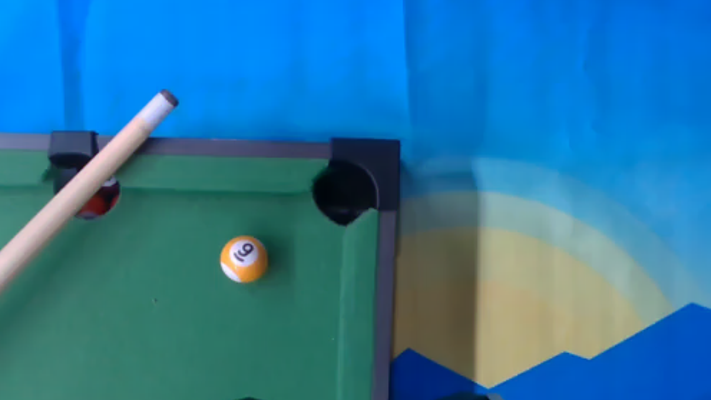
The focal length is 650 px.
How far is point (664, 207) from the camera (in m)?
0.431
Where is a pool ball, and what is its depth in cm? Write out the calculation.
Location: (242, 257)
Opposite edges: (221, 258), (267, 258)
Size in the image = 267 - 221 = 46 px
Actual size ≈ 2.4 cm
Depth = focal length × actual size / size in the image = 650 × 2.4 / 46 = 33.9 cm
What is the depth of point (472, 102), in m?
0.427
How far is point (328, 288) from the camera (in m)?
0.370
